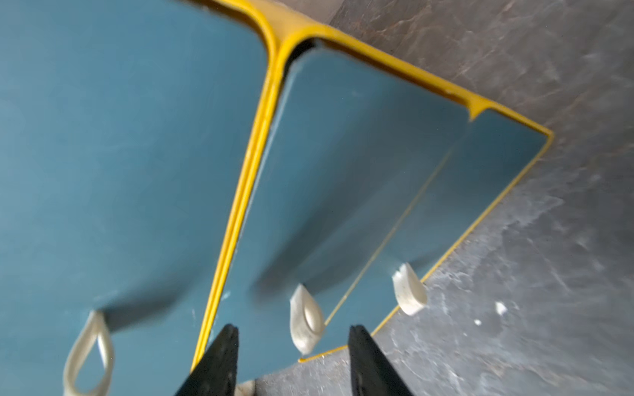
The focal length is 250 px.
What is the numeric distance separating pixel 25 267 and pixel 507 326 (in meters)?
0.205

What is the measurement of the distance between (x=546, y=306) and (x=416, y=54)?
0.560 feet

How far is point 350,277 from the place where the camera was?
0.128 metres

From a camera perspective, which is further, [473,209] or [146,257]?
[473,209]

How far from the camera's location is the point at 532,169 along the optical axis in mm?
143

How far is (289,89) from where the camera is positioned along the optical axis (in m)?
0.057

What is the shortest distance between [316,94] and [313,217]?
0.041 m

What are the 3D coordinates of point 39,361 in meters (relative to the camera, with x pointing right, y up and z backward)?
(-0.093, -0.051, -0.078)

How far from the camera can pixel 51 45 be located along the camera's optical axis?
1.49 inches

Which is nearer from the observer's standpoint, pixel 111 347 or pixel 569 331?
pixel 111 347

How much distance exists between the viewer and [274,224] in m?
0.083

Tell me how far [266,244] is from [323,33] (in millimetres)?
62

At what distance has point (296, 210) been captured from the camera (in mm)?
83

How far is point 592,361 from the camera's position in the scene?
12.5 centimetres

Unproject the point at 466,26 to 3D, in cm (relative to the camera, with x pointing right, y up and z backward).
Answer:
(9.7, 10.4, -17.2)

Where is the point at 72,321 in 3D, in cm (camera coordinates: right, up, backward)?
(-7.6, -3.6, -7.4)

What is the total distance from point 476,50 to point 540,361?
0.165m

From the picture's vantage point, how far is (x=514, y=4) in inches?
5.96

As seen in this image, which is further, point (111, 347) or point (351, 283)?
point (351, 283)

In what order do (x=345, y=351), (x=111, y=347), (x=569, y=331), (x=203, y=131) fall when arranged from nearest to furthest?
(x=203, y=131) → (x=111, y=347) → (x=569, y=331) → (x=345, y=351)

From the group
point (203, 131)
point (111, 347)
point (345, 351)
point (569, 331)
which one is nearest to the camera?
point (203, 131)

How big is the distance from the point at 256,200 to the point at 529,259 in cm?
14.8

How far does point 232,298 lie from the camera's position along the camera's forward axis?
0.325 ft
